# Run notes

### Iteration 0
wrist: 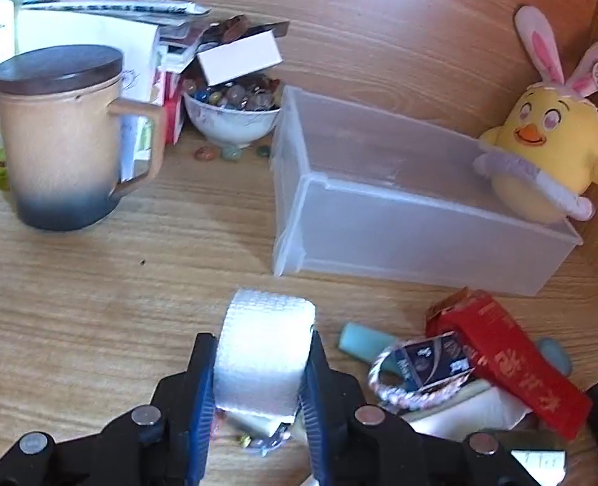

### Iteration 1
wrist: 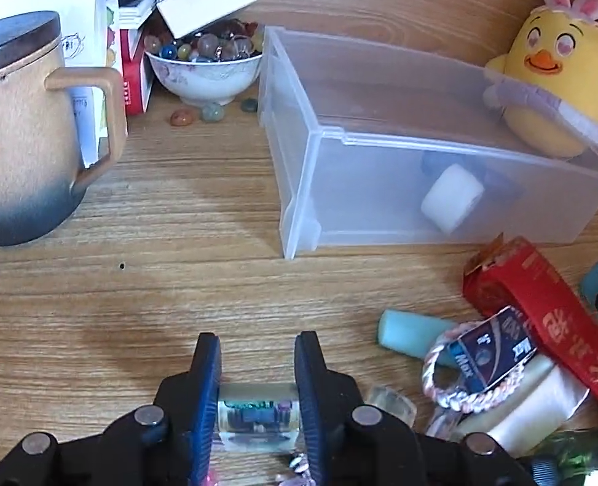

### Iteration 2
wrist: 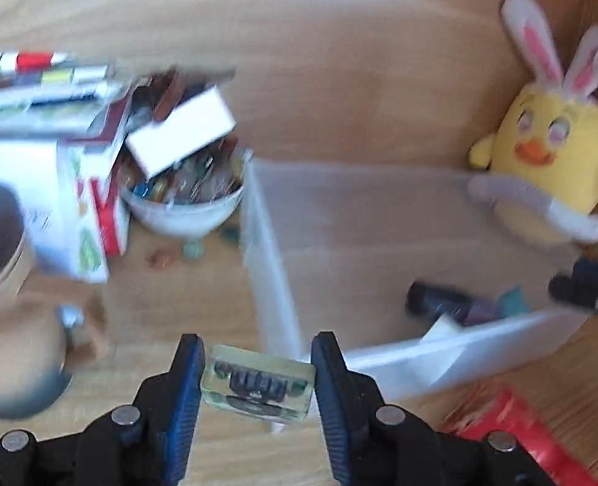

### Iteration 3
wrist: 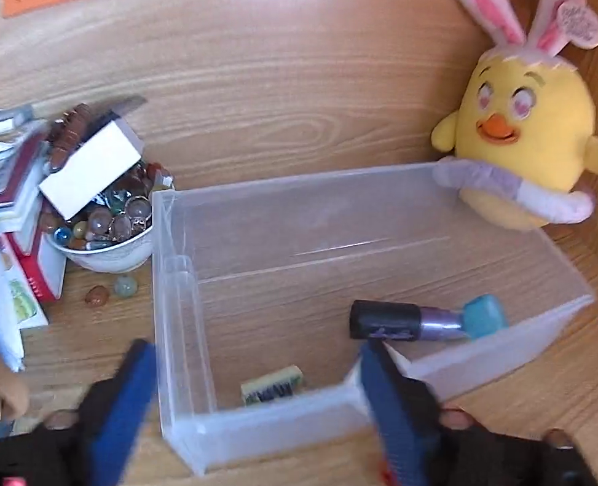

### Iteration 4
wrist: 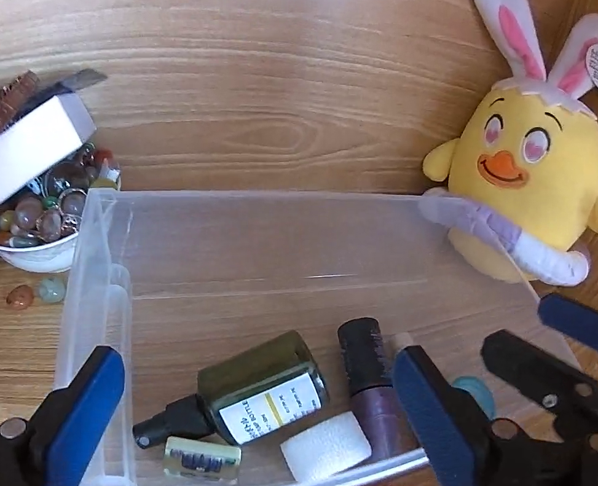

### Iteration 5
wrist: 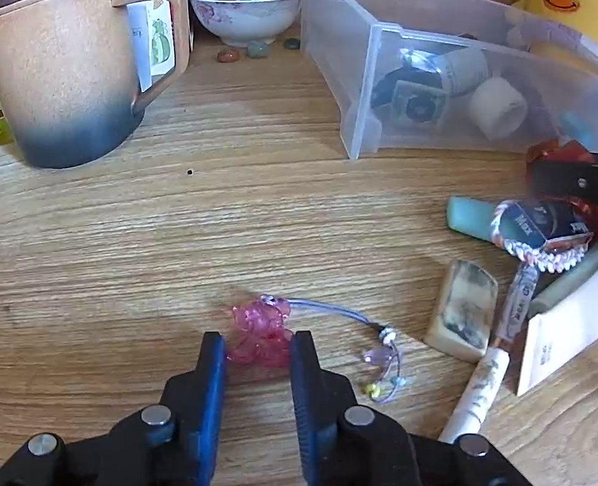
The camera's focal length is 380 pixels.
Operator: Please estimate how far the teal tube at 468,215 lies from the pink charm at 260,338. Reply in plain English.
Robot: The teal tube at 468,215 and the pink charm at 260,338 are 113 mm apart.
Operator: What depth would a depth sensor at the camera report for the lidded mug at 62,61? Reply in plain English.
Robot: The distance from the camera to the lidded mug at 62,61 comes out to 139 mm.
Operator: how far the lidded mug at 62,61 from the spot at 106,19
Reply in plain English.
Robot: The distance from the lidded mug at 62,61 to the spot at 106,19 is 30 mm.
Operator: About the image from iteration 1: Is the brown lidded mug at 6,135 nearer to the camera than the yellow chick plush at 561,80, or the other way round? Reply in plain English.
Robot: Comparing the yellow chick plush at 561,80 and the brown lidded mug at 6,135, the smaller distance from the camera belongs to the brown lidded mug.
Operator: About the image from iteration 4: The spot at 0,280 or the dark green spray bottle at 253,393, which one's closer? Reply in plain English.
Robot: Of the spot at 0,280 and the dark green spray bottle at 253,393, the one nearer the lens is the dark green spray bottle at 253,393.
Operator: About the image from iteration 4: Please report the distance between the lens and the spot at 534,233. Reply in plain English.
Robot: The photo places the spot at 534,233 at a depth of 250 mm.
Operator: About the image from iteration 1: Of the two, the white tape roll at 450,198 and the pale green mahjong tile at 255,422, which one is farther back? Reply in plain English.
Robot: Of the white tape roll at 450,198 and the pale green mahjong tile at 255,422, the one farther from the camera is the white tape roll.
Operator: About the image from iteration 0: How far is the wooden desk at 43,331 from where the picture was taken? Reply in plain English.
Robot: Relative to the camera, the wooden desk at 43,331 sits at a depth of 170 mm.
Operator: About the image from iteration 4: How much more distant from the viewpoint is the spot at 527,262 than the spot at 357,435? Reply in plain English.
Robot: How much farther the spot at 527,262 is than the spot at 357,435 from the camera: 84 mm.
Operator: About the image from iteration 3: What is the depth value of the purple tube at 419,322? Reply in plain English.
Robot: The purple tube at 419,322 has a depth from the camera of 232 mm.
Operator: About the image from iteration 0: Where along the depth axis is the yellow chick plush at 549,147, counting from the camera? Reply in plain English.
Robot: The yellow chick plush at 549,147 appears at a camera distance of 353 mm.
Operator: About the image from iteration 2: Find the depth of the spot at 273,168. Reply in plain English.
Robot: The distance from the camera to the spot at 273,168 is 265 mm.
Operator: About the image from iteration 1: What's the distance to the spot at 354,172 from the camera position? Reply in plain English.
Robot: The distance from the camera to the spot at 354,172 is 168 mm.
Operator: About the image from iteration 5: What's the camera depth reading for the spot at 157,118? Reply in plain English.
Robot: The camera is separated from the spot at 157,118 by 224 mm.
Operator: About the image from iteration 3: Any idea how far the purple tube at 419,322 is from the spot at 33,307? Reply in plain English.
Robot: As the crow flies, the purple tube at 419,322 to the spot at 33,307 is 276 mm.
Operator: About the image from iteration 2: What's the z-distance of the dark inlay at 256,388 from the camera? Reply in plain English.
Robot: Measured from the camera, the dark inlay at 256,388 is 103 mm away.
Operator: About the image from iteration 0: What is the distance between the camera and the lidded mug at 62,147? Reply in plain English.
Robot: The lidded mug at 62,147 appears at a camera distance of 187 mm.
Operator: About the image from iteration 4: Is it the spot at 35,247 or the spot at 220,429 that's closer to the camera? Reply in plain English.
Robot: Of the spot at 35,247 and the spot at 220,429, the one in front from the camera's view is the spot at 220,429.
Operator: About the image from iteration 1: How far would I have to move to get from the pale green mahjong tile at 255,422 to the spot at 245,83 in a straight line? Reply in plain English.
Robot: The straight-line distance between the pale green mahjong tile at 255,422 and the spot at 245,83 is 262 mm.
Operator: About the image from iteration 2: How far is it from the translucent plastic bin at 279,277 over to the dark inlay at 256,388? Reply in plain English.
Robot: A string stretched from the translucent plastic bin at 279,277 to the dark inlay at 256,388 would measure 82 mm.
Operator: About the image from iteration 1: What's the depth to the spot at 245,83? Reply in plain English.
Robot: By my estimate, the spot at 245,83 is 286 mm from the camera.
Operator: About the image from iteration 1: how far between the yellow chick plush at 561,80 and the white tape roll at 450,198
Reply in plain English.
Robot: Measured point to point, the yellow chick plush at 561,80 and the white tape roll at 450,198 are 255 mm apart.
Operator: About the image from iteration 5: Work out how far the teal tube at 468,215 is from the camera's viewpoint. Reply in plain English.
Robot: The teal tube at 468,215 has a depth from the camera of 168 mm.
